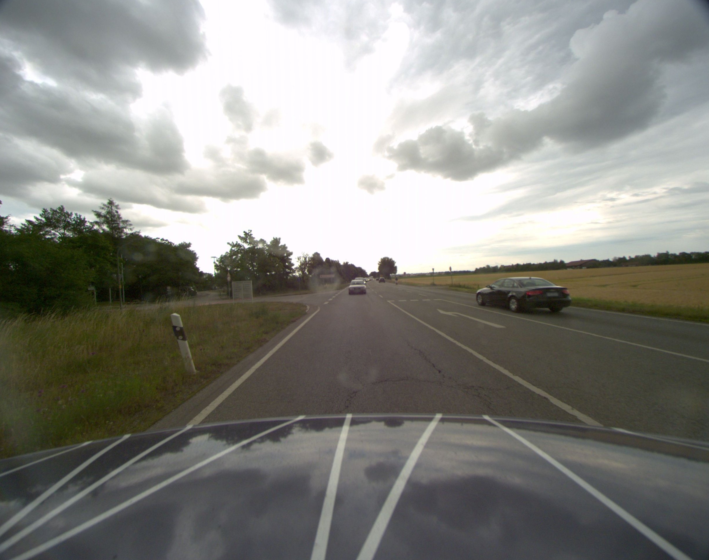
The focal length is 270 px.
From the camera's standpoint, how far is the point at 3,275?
31.5ft

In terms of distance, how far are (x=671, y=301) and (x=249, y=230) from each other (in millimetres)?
41605

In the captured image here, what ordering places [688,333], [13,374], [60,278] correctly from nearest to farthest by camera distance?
[13,374] → [688,333] → [60,278]

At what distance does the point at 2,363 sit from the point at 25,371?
3.25ft

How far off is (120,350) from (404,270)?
60676mm

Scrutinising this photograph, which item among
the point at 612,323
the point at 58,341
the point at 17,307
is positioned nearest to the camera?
the point at 58,341

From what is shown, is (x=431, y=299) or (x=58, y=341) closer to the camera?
(x=58, y=341)

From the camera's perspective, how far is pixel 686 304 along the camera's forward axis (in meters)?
12.7

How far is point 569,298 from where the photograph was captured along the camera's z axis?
27.2 feet

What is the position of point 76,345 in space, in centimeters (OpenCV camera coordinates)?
(-711, 167, 664)

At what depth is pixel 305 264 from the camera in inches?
2320

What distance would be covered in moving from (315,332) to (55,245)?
11934 mm

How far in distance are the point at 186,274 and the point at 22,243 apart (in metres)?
45.9

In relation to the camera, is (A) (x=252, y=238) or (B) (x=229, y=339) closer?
(B) (x=229, y=339)

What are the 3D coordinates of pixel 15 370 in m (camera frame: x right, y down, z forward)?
(-6.39, 1.71, 4.87)

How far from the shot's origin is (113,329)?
7.98 m

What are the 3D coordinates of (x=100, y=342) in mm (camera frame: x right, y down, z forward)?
(-6894, 1687, 7057)

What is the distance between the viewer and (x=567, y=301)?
8.34 m

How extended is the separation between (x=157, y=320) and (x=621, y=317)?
57.0 ft

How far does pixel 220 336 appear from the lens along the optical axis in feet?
28.4

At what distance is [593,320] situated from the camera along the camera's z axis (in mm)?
8939

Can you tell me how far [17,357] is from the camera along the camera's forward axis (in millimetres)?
5333

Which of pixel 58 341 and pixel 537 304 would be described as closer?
pixel 58 341
